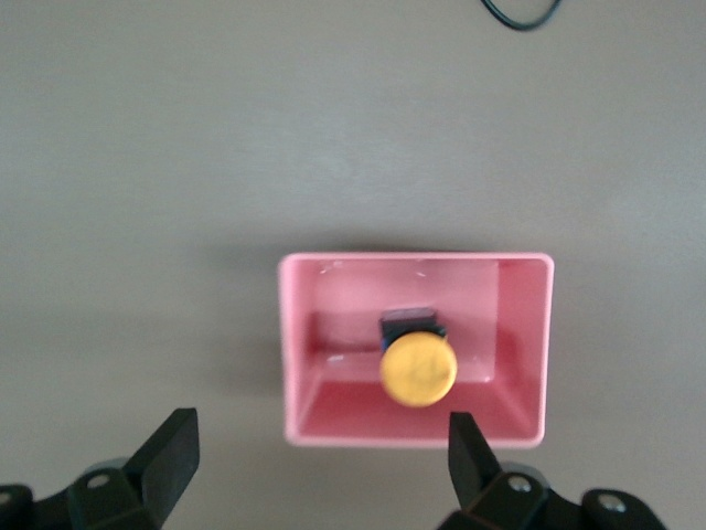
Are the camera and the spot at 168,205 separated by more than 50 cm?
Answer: No
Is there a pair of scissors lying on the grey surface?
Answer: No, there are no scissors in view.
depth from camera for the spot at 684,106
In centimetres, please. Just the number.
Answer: 27.6
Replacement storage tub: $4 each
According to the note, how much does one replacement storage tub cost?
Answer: One replacement storage tub costs $4.
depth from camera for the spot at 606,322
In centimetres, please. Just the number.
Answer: 29.6
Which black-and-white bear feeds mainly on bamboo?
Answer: The giant panda
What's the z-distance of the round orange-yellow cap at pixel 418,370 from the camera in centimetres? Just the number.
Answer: 22.4
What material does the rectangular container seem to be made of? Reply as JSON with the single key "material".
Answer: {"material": "plastic"}
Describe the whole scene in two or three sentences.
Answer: A pink rectangular container sits on a plain grey surface, holding a dark object with a round yellow top. Two black gripper fingers reach in from the bottom corners. Part of a dark, curved cord-like loop shows at the top edge.
